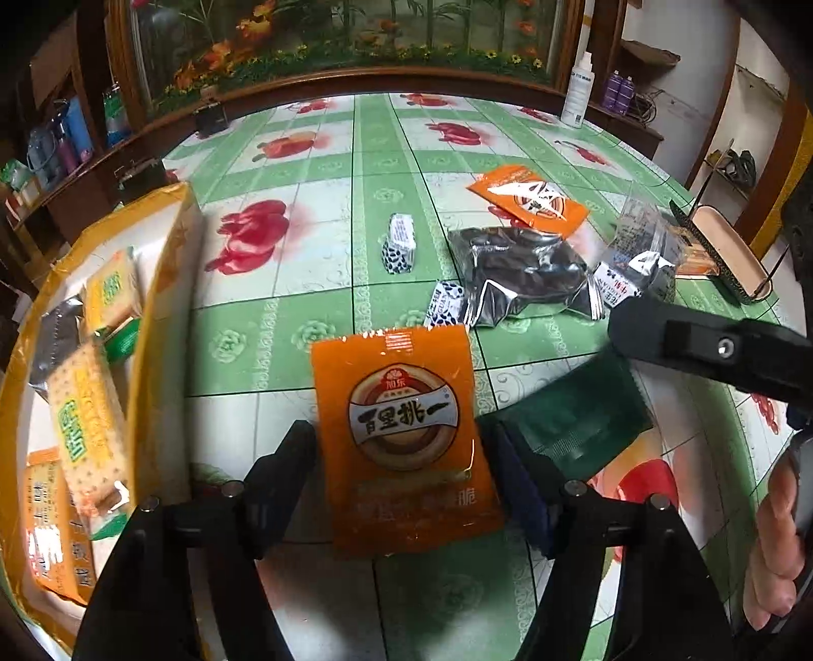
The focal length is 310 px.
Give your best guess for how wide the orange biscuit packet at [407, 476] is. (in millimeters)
54
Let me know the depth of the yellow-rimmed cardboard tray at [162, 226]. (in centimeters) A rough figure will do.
19
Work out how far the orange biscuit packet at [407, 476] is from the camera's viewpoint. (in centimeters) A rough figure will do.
10
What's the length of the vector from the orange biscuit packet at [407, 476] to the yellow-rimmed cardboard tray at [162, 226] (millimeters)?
261
